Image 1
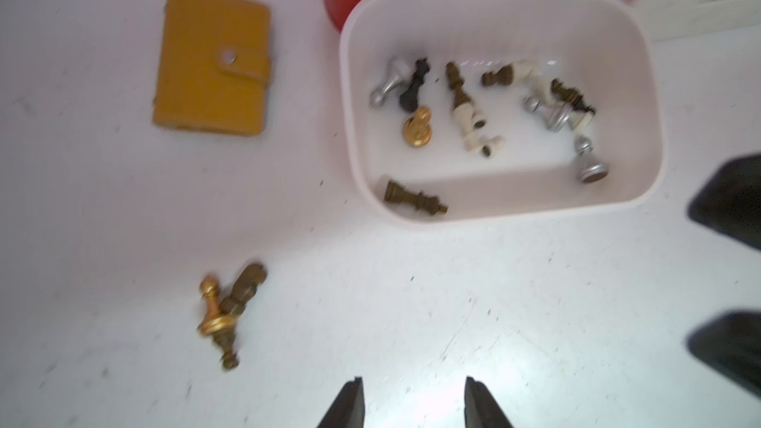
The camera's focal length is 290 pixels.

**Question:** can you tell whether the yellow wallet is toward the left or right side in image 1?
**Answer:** Left

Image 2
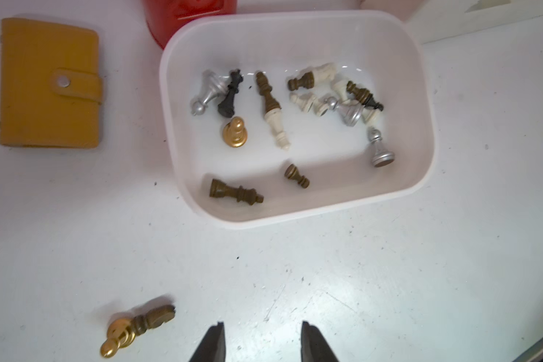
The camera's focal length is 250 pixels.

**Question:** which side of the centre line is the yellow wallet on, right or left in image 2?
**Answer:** Left

